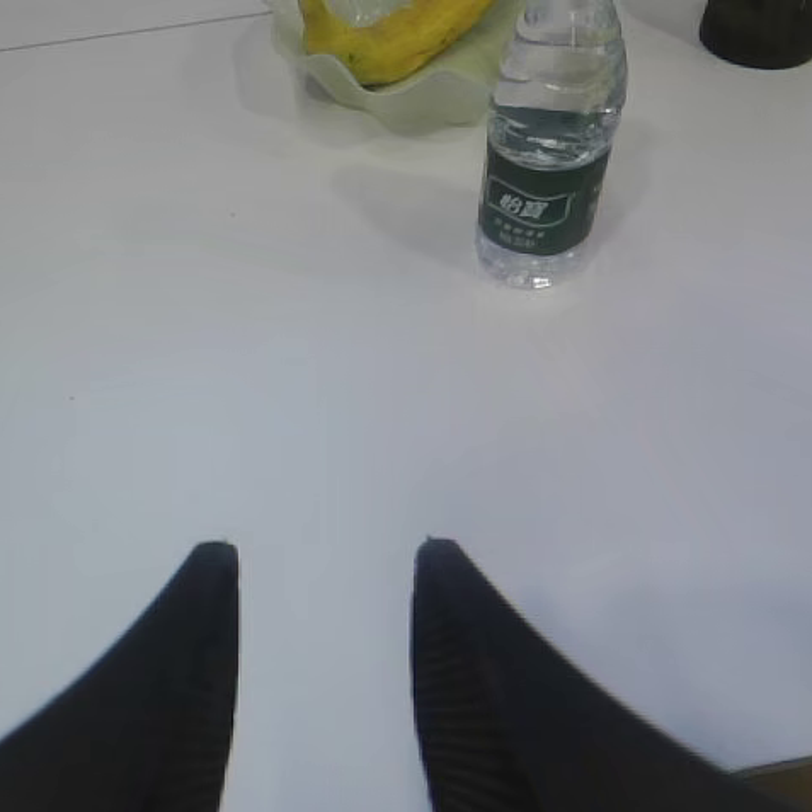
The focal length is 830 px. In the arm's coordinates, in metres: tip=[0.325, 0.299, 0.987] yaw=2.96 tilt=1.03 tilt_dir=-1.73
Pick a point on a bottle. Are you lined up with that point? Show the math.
Bottle: at (550, 150)
Where the gripper would land if it went straight down: below the picture
Error right in the picture: about 0.101 m
Error up in the picture: about 0.277 m
Picture right, in the arm's axes = (cos(yaw), sin(yaw)) = (cos(2.96), sin(2.96)) = (-0.984, 0.181)
Picture up, in the arm's axes = (-sin(yaw), cos(yaw)) = (-0.181, -0.984)
Move = error right * picture right + error up * picture up = 0.101 * (-0.984, 0.181) + 0.277 * (-0.181, -0.984) = (-0.150, -0.254) m
Goal = tip + move = (0.325, 0.299) + (-0.150, -0.254) = (0.175, 0.045) m
Length of the move = sqrt((-0.150)^2 + (-0.254)^2) = 0.295 m
Lined up (within 0.02 m)? 0.295 >= 0.02, so no
